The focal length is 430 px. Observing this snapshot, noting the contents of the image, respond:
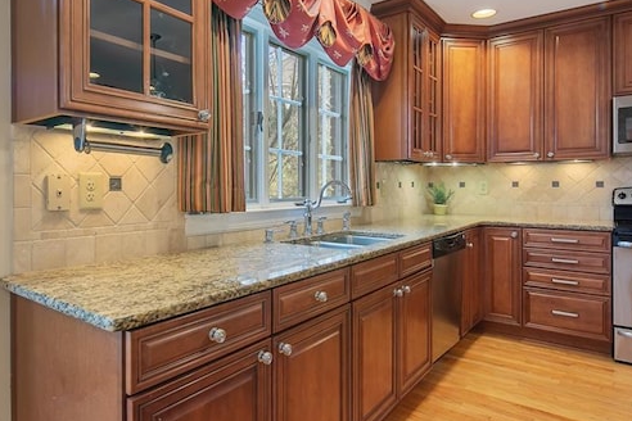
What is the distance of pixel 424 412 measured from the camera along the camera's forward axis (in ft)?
7.69

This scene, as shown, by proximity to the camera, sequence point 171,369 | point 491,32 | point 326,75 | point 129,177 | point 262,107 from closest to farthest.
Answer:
point 171,369 < point 129,177 < point 262,107 < point 326,75 < point 491,32

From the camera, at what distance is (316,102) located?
2.83m

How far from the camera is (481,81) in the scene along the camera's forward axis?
3.76 meters

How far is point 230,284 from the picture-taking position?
1.24m

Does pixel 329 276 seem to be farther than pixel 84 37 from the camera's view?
Yes

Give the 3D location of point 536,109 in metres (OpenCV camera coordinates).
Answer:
(1.76, -0.82, 3.59)

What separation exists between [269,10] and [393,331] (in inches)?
65.1

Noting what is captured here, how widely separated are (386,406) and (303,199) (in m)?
1.25

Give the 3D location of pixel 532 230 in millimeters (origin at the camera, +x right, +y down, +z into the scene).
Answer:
(1596, 143, 3351)

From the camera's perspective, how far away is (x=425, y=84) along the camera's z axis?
338 cm

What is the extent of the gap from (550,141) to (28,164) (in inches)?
141

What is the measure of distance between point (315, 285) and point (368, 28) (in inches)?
75.8

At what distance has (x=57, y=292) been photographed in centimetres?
111

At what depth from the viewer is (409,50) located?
310 centimetres

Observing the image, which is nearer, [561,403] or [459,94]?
[561,403]

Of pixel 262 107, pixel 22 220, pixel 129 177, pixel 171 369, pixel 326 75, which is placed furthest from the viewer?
pixel 326 75

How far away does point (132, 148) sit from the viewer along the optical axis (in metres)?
1.43

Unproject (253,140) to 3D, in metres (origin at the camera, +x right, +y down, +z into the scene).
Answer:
(-0.34, -0.38, 2.31)

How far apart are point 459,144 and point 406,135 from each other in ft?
2.71

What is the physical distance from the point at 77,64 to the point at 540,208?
12.5 ft

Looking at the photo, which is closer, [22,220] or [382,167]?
[22,220]

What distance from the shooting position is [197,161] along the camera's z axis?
177cm
